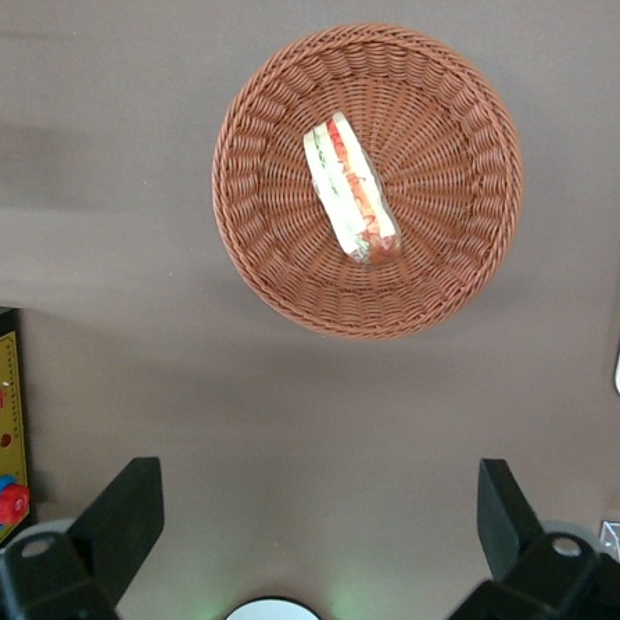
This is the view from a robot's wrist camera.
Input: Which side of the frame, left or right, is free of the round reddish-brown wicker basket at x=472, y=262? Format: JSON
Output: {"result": "left"}
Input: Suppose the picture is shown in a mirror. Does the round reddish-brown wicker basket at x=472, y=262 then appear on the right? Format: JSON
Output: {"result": "no"}
